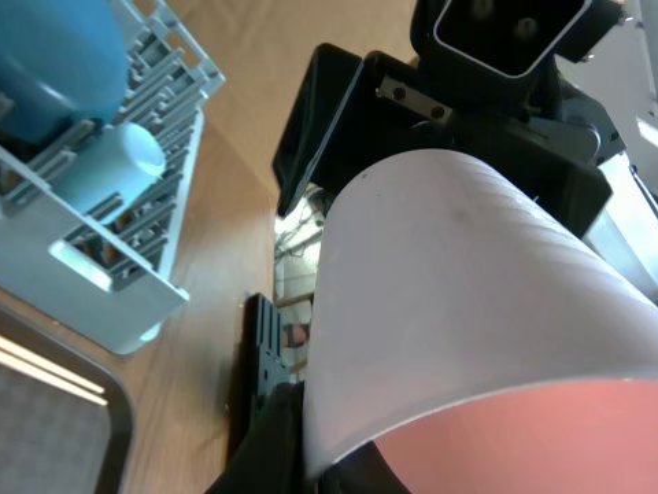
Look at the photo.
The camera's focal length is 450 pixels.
| more distant: pixel (144,428) or pixel (505,125) | pixel (144,428) |
| point-to-point distance pixel (59,320)–pixel (126,405) | 0.093 metres |
| depth to pixel (119,37) | 0.440 metres |
| pixel (92,88) observed depth | 0.391 metres |
| measured depth of pixel (59,320) | 0.362 metres |
| pixel (126,405) z-depth | 0.374 metres |
| distance camera to pixel (84,95) | 0.380 metres |
